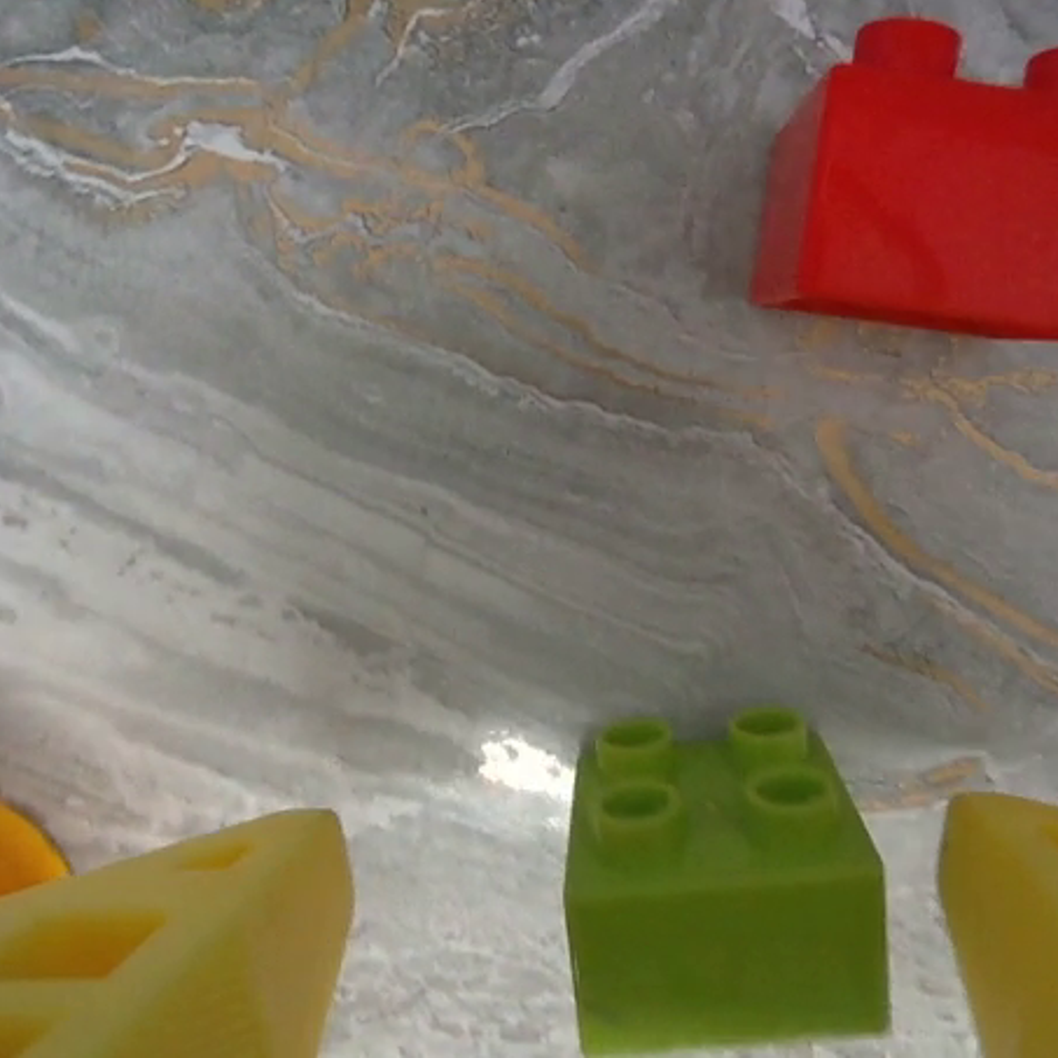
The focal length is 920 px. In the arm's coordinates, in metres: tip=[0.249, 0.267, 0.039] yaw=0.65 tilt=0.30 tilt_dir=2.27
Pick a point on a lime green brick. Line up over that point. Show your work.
Lime green brick: pixel (725, 905)
Where the gripper would land: (644, 843)
Gap right in the picture ≈ 0.008 m
Gap up in the picture ≈ -0.002 m
Picture right, in the arm's axes = (cos(yaw), sin(yaw)) = (cos(0.65), sin(0.65)) = (0.796, 0.605)
Picture up, in the arm's axes = (-sin(yaw), cos(yaw)) = (-0.605, 0.796)
Move = gap right × picture right + gap up × picture up = 0.008 × (0.796, 0.605) + (-0.002) × (-0.605, 0.796) = (0.008, 0.003) m
New position = tip + move = (0.249, 0.267) + (0.008, 0.003) = (0.257, 0.270) m
Length of the move = √(0.008² + 0.003²) = 0.009 m
Already lined up (within 0.02 m)? 0.009 < 0.02, so yes
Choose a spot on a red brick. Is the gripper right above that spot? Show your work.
Red brick: pixel (970, 192)
Where the gripper would land: (644, 843)
Gap right in the picture ≈ 0.029 m
Gap up in the picture ≈ 0.062 m
Picture right, in the arm's axes = (cos(yaw), sin(yaw)) = (cos(0.65), sin(0.65)) = (0.796, 0.605)
Picture up, in the arm's axes = (-sin(yaw), cos(yaw)) = (-0.605, 0.796)
Move = gap right × picture right + gap up × picture up = 0.029 × (0.796, 0.605) + 0.062 × (-0.605, 0.796) = (-0.014, 0.067) m
New position = tip + move = (0.249, 0.267) + (-0.014, 0.067) = (0.235, 0.334) m
Length of the move = √((-0.014)² + 0.067²) = 0.068 m
Lined up (within 0.02 m)? 0.068 ≥ 0.02, so no
